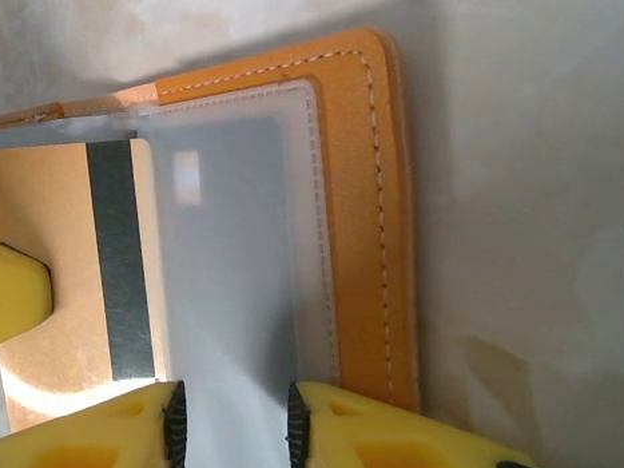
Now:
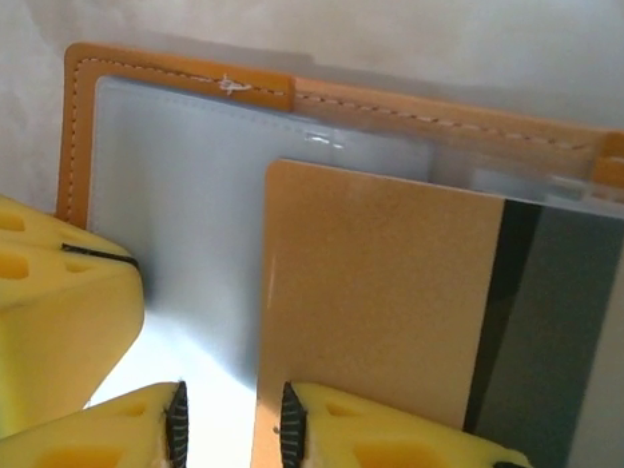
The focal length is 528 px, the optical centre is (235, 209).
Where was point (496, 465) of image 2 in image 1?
on the gripper
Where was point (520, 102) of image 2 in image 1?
[161, 9]
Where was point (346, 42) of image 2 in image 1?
[100, 1]
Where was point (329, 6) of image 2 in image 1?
out of view
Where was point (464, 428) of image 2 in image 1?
on the gripper
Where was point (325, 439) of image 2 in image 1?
on the gripper
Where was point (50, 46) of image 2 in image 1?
out of view
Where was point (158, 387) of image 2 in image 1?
on the gripper
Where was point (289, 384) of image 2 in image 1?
on the gripper
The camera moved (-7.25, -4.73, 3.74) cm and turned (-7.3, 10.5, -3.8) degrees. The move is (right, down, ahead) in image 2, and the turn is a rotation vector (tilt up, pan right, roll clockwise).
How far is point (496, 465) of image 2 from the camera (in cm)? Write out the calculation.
Same point in image 1: it moves with the camera, so can't triangulate
Depth by eye ≈ 6.2 cm
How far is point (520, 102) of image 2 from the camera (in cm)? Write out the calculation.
Same point in image 1: (161, 9)
Lens distortion: small
Without the rotation = (161, 9) rotated by (7.3, -10.5, 3.8) degrees = (68, -92)
Shift in x = 68 - 520 = -452 px
Pixels from centre = 68 - 235 = -167 px
Depth = (focal length × move right - pixels from centre × move ahead) / shift = (528 × (-7.25) - (-167) × 3.74) / (-452) = (-3828 - (-624.58)) / (-452) = -3203.42 / (-452) = 7.1 cm
